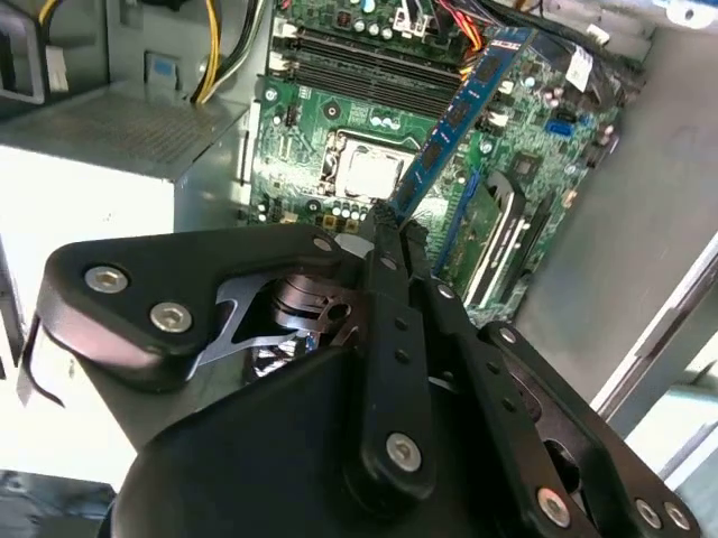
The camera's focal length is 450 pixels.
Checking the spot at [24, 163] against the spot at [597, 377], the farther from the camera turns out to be the spot at [597, 377].
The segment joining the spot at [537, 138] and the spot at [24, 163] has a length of 30.4 centimetres.
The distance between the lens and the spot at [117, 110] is 25.2 centimetres.
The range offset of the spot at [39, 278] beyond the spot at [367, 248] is 8.2 centimetres.
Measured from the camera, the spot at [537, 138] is 31.6 centimetres away.
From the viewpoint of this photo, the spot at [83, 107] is 24.4 centimetres away.
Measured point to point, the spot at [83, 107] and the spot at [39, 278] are 9.8 centimetres apart.
